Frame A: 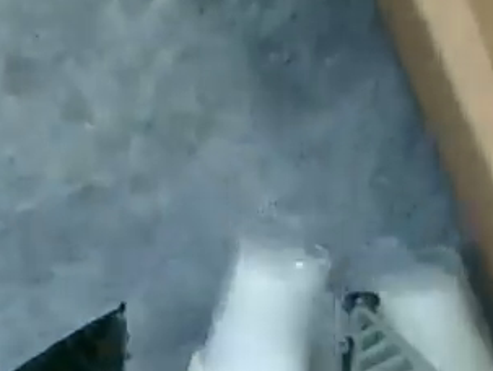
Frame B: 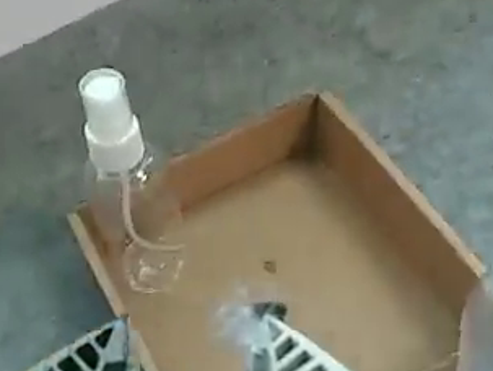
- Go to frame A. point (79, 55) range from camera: 12.5 centimetres
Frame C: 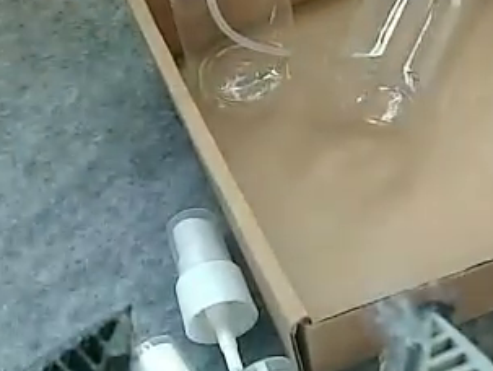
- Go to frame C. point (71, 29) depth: 32.6 centimetres
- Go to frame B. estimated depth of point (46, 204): 42.5 centimetres
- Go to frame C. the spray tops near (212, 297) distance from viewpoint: 21.9 centimetres
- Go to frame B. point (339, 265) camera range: 38.6 centimetres
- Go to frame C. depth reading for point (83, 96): 30.1 centimetres
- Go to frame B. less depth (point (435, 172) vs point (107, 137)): point (107, 137)
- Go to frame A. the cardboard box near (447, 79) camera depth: 8.9 centimetres
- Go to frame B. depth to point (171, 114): 45.6 centimetres
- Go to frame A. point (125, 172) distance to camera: 12.9 centimetres
